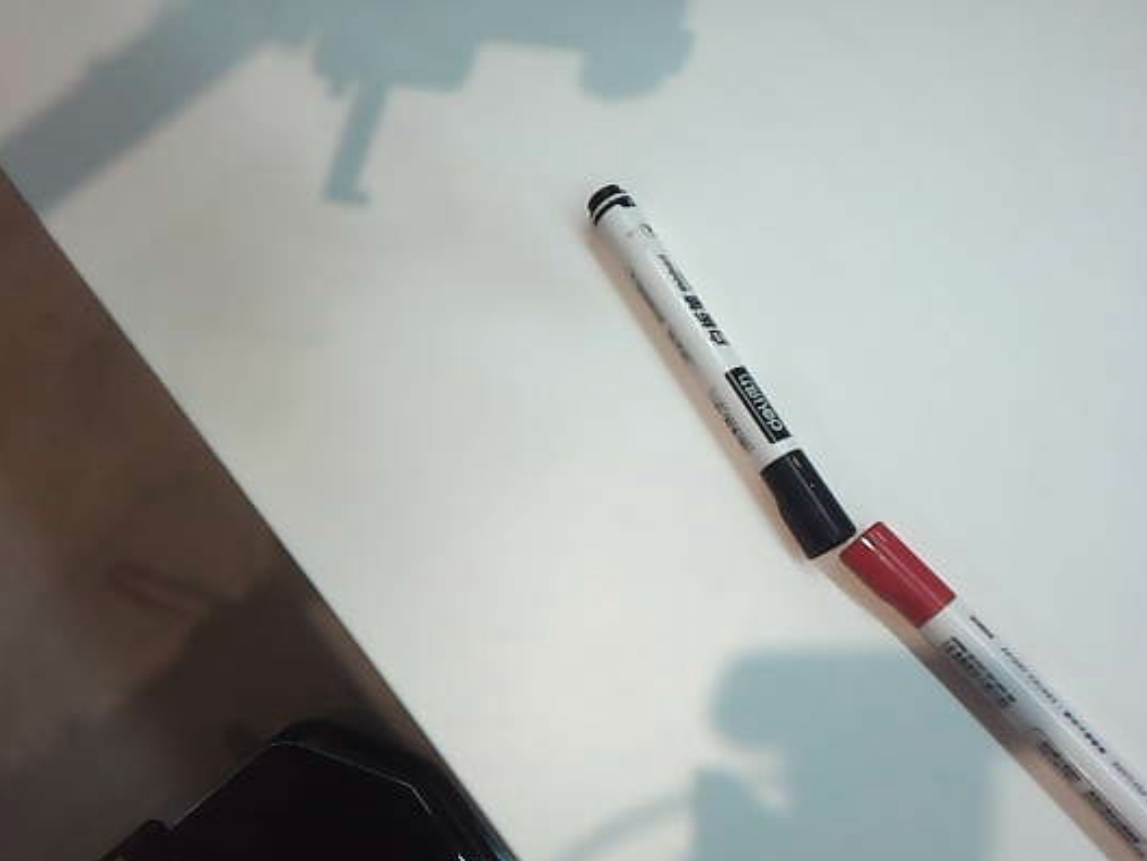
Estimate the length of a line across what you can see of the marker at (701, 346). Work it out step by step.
True size ≈ 14.4 cm
Endpoints: (600, 192), (833, 546)
Size in pixels = √((833 − 600)² + (546 − 192)²) = 424 px
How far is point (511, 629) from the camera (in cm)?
33.0
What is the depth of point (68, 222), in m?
0.41
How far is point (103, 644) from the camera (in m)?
1.28
